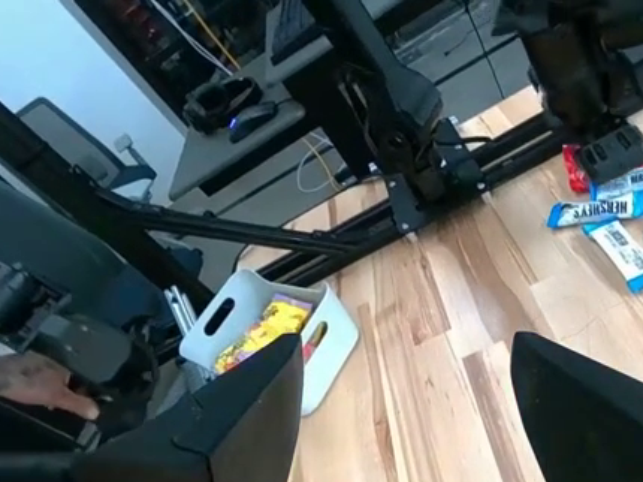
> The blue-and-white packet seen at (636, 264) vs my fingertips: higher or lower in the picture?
higher
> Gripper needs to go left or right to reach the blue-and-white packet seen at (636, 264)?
right
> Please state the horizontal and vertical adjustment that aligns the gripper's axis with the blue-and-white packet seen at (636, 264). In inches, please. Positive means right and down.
[9, 4]
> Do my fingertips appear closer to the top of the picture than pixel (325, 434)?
yes
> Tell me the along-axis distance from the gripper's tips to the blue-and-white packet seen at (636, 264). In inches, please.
12
